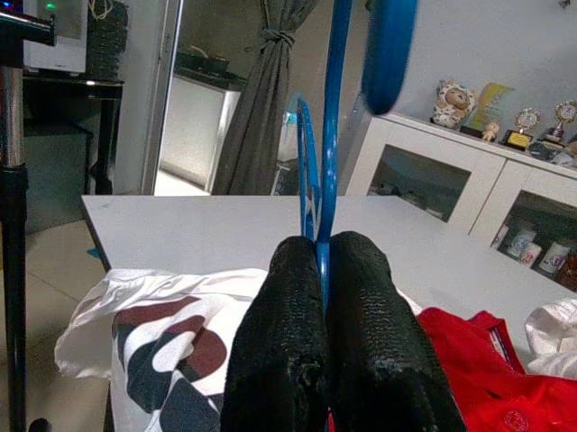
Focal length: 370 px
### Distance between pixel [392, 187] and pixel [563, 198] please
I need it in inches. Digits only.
17.0

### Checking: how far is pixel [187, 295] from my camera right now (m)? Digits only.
0.320

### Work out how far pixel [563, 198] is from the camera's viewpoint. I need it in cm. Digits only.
94.1

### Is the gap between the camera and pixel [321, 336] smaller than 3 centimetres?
no

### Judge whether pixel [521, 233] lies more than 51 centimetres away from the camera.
yes

